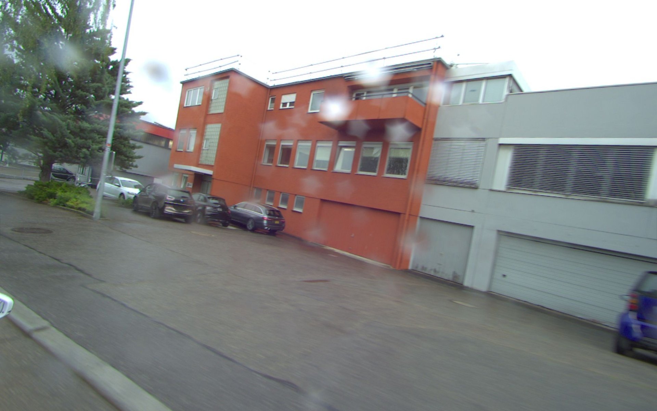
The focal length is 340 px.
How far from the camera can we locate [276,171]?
22.7m

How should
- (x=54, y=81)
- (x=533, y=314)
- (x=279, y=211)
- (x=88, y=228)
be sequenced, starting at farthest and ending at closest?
(x=279, y=211)
(x=54, y=81)
(x=533, y=314)
(x=88, y=228)

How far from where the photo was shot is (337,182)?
18.9 metres

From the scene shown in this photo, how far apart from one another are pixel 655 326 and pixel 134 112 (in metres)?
18.3

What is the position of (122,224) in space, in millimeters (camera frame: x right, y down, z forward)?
(-6748, 310, 10980)

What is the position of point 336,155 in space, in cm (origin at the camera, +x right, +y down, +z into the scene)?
(39, -325, 1931)

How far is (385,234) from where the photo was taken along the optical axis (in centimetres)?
1658

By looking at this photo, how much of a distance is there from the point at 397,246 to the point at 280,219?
6935mm

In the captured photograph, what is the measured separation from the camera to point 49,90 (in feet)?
43.9

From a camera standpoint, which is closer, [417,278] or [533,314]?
[533,314]

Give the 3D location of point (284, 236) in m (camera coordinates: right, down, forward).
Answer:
(-2.67, 1.26, 19.88)

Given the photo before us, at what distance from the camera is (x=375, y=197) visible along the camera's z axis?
1699cm

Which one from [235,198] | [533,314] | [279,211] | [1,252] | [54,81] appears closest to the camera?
[1,252]

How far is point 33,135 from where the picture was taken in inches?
566

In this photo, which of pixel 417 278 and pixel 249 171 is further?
pixel 249 171

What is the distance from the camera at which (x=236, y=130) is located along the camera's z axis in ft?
75.0

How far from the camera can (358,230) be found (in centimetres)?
1775

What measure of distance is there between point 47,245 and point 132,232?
10.1 feet

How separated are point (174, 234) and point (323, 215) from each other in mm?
10010

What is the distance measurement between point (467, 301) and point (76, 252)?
9.67 metres

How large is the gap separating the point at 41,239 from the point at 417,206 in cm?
1347

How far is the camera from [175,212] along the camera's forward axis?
49.6 ft

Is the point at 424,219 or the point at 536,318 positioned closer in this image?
the point at 536,318
